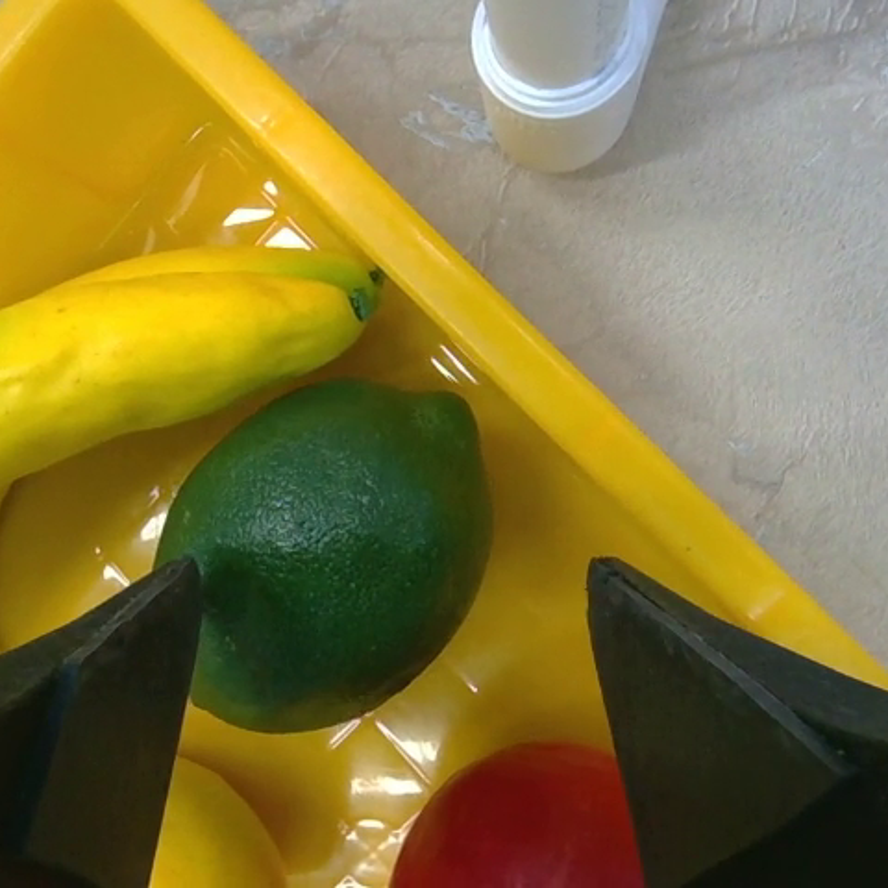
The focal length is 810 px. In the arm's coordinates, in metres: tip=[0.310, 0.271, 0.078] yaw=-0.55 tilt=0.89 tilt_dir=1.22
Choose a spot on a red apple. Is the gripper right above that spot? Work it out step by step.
Red apple: at (522, 824)
Where the gripper would land: (393, 596)
Gap right in the picture ≈ 0.023 m
Gap up in the picture ≈ -0.043 m
Picture right, in the arm's axes = (cos(yaw), sin(yaw)) = (cos(-0.55), sin(-0.55)) = (0.853, -0.523)
Picture up, in the arm's axes = (-sin(yaw), cos(yaw)) = (0.523, 0.853)
Move = gap right · picture right + gap up · picture up = 0.023 · (0.853, -0.523) + (-0.043) · (0.523, 0.853) = (-0.003, -0.049) m
Target = tip + move = (0.310, 0.271) + (-0.003, -0.049) = (0.307, 0.222) m
Length of the move = √((-0.003)² + (-0.049)²) = 0.049 m
Lined up (within 0.02 m)? 0.049 ≥ 0.02, so no
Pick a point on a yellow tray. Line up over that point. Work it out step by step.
Yellow tray: at (108, 139)
Where the gripper would land: (393, 596)
Gap right in the picture ≈ -0.076 m
Gap up in the picture ≈ 0.103 m
Picture right, in the arm's axes = (cos(yaw), sin(yaw)) = (cos(-0.55), sin(-0.55)) = (0.853, -0.523)
Picture up, in the arm's axes = (-sin(yaw), cos(yaw)) = (0.523, 0.853)
Move = gap right · picture right + gap up · picture up = -0.076 · (0.853, -0.523) + 0.103 · (0.523, 0.853) = (-0.011, 0.128) m
Target = tip + move = (0.310, 0.271) + (-0.011, 0.128) = (0.299, 0.399) m
Length of the move = √((-0.011)² + 0.128²) = 0.128 m
Lined up before moving (within 0.02 m)? 0.128 ≥ 0.02, so no
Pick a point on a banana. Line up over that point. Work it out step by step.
Banana: at (108, 359)
Where the gripper would land: (393, 596)
Gap right in the picture ≈ -0.054 m
Gap up in the picture ≈ 0.044 m
Picture right, in the arm's axes = (cos(yaw), sin(yaw)) = (cos(-0.55), sin(-0.55)) = (0.853, -0.523)
Picture up, in the arm's axes = (-sin(yaw), cos(yaw)) = (0.523, 0.853)
Move = gap right · picture right + gap up · picture up = -0.054 · (0.853, -0.523) + 0.044 · (0.523, 0.853) = (-0.023, 0.066) m
Target = tip + move = (0.310, 0.271) + (-0.023, 0.066) = (0.287, 0.337) m
Length of the move = √((-0.023)² + 0.066²) = 0.070 m
Lined up before moving (within 0.02 m)? 0.070 ≥ 0.02, so no
